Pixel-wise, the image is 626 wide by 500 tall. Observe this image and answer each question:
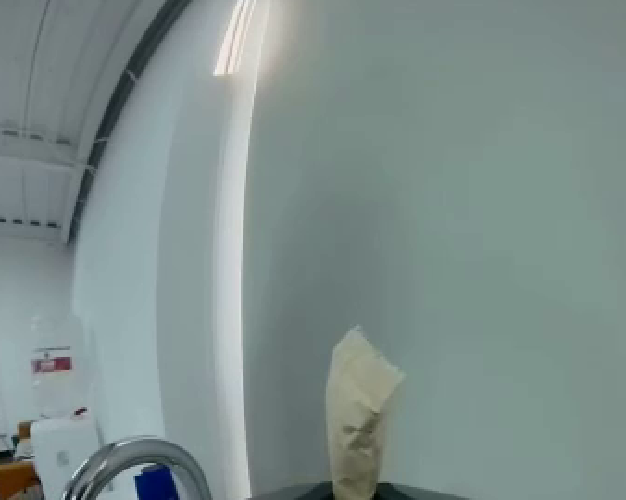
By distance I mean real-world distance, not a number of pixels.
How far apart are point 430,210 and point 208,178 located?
1.512 feet

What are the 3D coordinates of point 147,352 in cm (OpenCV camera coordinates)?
(-31.3, 16.9, 46.9)

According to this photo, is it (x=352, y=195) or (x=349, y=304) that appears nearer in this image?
(x=349, y=304)

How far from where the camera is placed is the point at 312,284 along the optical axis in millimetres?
436

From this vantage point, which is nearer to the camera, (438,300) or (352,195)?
(438,300)

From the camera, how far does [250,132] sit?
686 millimetres

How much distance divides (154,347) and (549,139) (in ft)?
2.087

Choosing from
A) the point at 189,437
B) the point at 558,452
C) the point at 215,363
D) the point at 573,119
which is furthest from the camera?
the point at 215,363

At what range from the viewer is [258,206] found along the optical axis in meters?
0.585

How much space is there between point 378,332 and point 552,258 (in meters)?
0.220

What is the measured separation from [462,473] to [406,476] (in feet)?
0.244

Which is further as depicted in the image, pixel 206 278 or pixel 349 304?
pixel 206 278

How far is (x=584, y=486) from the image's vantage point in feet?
0.411

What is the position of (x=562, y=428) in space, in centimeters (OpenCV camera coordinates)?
(24.1, 15.8, 16.5)

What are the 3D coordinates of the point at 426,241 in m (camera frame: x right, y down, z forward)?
(0.135, -0.015, 0.326)

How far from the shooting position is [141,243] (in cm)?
57.4

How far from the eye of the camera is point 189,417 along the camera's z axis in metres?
0.428

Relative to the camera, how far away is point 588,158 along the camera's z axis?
224 millimetres

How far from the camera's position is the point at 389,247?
35.9 cm

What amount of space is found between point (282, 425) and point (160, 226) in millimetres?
414

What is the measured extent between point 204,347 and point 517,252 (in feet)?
1.696

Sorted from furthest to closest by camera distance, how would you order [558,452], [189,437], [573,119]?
[189,437] > [573,119] > [558,452]

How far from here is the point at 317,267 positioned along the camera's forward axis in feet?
1.428
